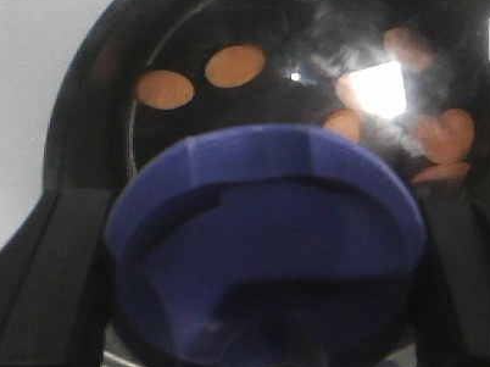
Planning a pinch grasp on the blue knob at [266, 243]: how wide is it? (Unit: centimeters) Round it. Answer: 5 cm
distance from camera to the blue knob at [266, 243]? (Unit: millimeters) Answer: 99 mm
